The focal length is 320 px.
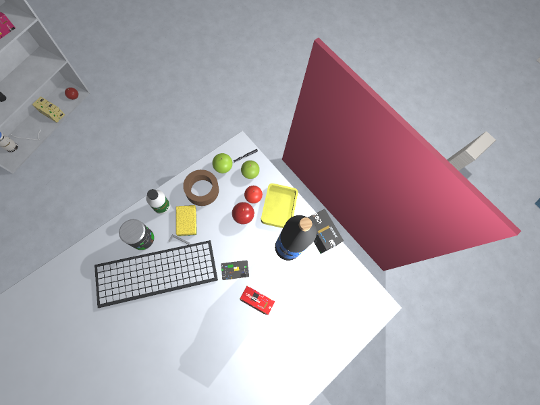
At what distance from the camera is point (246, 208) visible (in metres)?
1.015

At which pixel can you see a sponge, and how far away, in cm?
[185, 220], 102.8 cm

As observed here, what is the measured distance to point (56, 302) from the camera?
941mm

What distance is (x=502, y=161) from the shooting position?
2005mm

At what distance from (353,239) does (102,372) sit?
51.25 inches

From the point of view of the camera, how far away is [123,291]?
951 millimetres

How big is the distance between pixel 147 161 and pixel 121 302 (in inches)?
40.77

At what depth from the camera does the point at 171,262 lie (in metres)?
0.991

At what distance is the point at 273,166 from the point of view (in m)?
1.145

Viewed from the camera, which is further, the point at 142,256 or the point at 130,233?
the point at 142,256

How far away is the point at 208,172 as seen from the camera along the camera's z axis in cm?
106.4

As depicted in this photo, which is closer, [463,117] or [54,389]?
[54,389]

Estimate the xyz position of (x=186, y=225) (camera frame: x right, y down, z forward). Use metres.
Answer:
(-0.270, 0.075, 1.022)

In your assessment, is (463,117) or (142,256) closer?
(142,256)

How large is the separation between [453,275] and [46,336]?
1.850 metres

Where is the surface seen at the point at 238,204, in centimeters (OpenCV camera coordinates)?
(-10.2, 0.5, 102.8)

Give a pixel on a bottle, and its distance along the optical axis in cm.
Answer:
(295, 237), 80.1 cm

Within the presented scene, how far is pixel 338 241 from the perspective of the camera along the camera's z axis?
0.992m

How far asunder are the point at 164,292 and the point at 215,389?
314 mm
